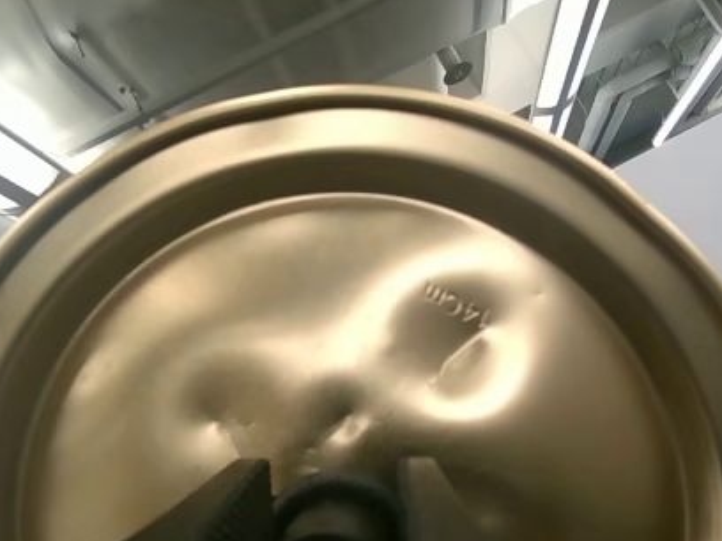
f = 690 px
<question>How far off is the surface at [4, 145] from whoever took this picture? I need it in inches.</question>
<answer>50.0 in</answer>
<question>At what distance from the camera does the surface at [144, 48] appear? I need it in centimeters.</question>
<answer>211.0 cm</answer>
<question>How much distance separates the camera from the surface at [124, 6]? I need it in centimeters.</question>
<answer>196.7 cm</answer>
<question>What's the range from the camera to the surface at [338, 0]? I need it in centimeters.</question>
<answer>216.4 cm</answer>
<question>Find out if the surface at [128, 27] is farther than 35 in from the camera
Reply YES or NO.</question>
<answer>YES</answer>
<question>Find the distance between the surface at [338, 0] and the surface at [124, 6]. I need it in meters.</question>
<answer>0.619 m</answer>
